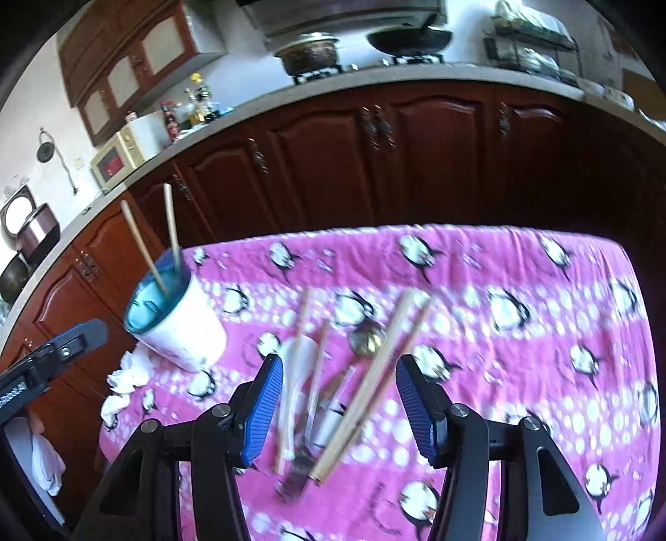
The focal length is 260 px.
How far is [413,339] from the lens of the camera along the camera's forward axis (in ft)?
0.863

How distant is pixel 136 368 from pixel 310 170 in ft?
2.562

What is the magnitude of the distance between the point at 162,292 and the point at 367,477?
0.339 metres

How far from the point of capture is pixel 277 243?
1.225 ft

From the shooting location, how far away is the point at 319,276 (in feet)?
1.133

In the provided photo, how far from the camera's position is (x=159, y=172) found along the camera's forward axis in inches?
32.76

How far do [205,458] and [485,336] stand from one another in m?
0.275

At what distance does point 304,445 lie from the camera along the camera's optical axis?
0.719ft

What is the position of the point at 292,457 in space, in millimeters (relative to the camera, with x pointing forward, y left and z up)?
(212, 42, -156)

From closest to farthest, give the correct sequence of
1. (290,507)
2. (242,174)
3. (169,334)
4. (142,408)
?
(290,507) → (169,334) → (142,408) → (242,174)

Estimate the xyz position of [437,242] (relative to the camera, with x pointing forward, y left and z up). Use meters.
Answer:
(0.292, -0.124, 0.065)

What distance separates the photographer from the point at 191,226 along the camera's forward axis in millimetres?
1049

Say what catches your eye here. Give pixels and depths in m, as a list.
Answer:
- pink penguin-print cloth [520, 354]: 0.215 m
- metal spoon [366, 339]: 0.279 m
- white ceramic spoon [298, 362]: 0.284 m

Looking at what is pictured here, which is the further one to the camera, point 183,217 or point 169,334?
point 183,217

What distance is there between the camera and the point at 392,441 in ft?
0.662

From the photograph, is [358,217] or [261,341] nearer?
[261,341]

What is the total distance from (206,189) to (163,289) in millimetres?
791

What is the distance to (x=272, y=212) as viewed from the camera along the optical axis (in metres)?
0.966
